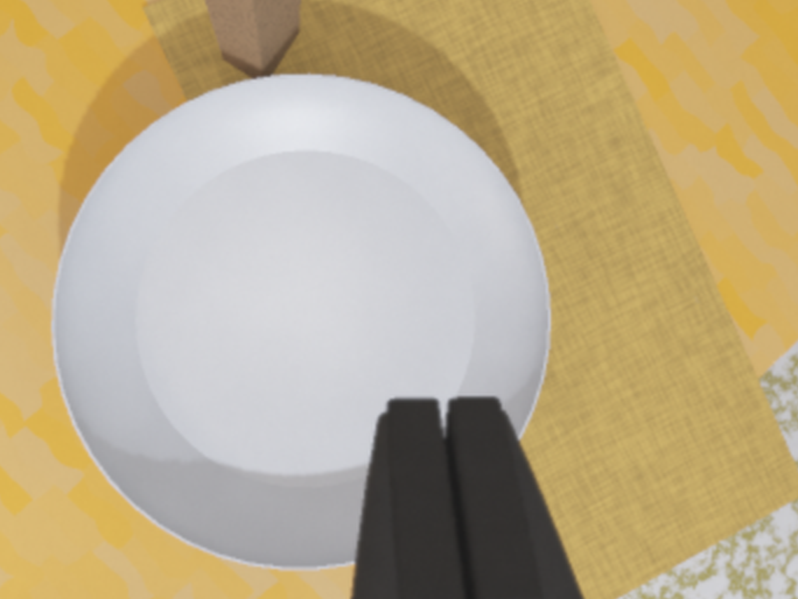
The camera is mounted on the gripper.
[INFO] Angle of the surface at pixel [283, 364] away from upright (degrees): 90°
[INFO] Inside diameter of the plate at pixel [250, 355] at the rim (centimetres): 22 cm
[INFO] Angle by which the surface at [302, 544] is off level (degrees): 45°
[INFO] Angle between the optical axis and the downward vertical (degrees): 9°
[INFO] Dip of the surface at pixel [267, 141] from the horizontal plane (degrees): 31°
